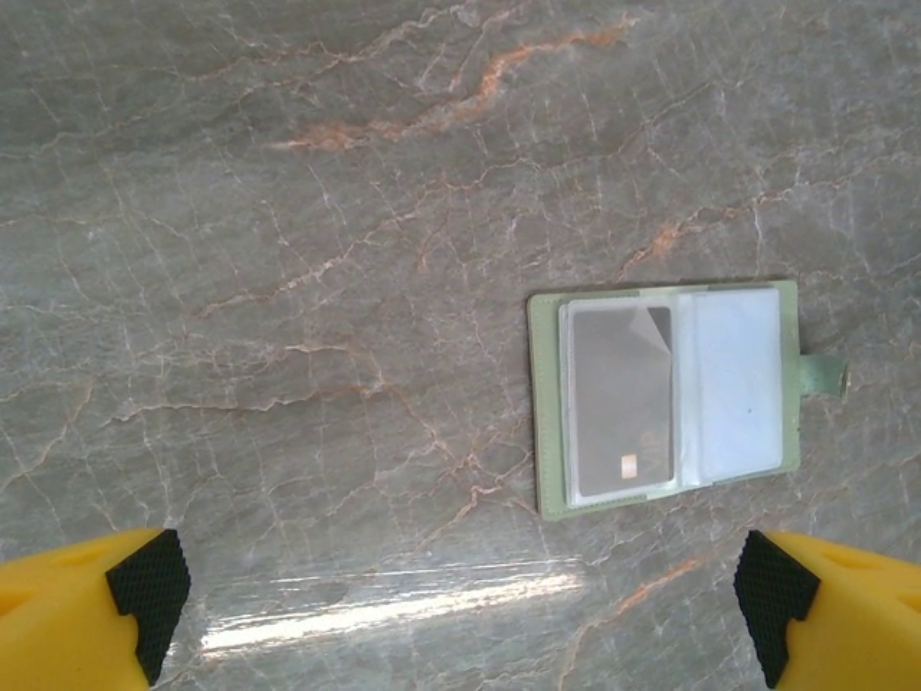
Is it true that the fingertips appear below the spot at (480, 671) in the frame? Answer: no
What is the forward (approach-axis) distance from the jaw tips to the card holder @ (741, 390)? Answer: about 183 millimetres
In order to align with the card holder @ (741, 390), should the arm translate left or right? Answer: right
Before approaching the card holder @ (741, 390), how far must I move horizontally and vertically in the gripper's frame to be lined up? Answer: 144 millimetres to the right, 74 millimetres down
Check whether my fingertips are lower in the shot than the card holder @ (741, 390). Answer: yes
